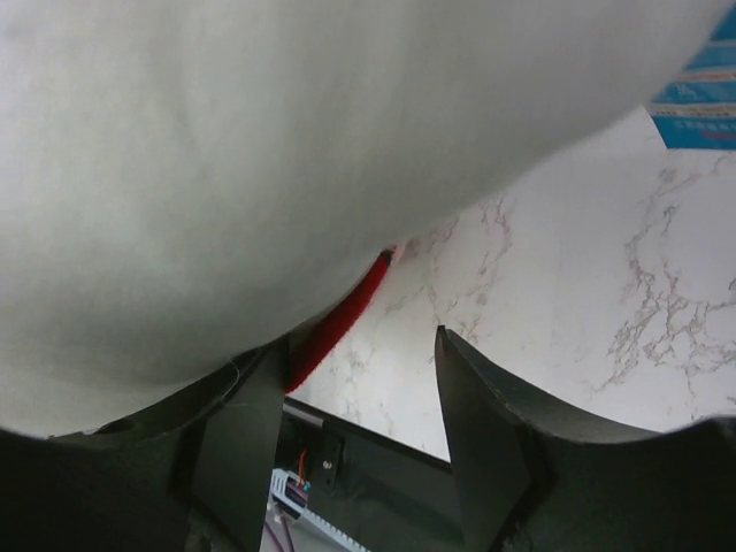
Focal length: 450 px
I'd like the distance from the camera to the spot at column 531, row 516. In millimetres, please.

About 64 millimetres

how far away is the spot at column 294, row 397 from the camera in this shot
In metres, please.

About 0.666 metres

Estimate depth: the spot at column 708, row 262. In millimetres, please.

About 328 millimetres

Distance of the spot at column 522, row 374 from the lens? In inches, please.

About 16.4 inches

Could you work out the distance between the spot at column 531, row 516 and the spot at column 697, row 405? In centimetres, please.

About 33.5 centimetres

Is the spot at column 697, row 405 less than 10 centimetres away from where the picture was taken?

No

